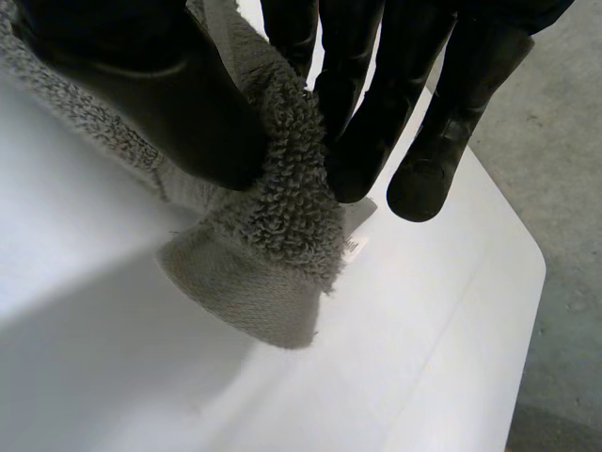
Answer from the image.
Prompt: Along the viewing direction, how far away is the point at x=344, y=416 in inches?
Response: 10.9

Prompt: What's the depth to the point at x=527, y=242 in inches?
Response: 25.7

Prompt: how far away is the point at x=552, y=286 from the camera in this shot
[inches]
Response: 27.3

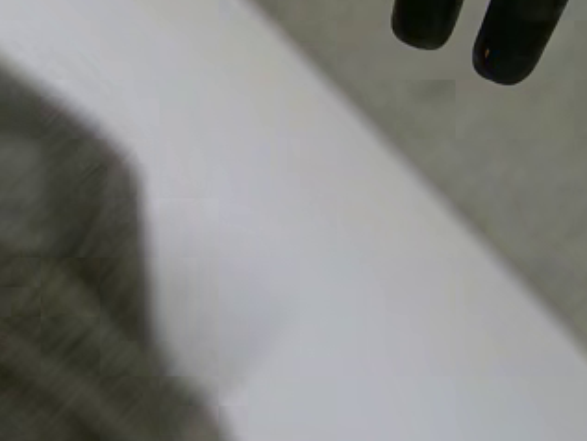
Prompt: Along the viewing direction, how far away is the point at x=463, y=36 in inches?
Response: 26.4

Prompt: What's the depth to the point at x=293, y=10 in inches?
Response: 28.6

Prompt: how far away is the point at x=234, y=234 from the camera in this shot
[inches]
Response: 20.7

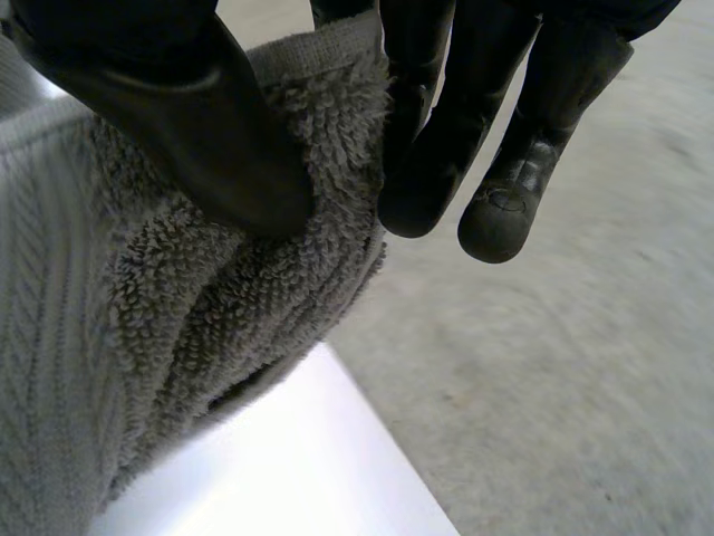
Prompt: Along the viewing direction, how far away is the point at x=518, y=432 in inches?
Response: 25.1

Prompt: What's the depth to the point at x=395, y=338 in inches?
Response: 26.9

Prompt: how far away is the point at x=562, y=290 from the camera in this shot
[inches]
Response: 24.5

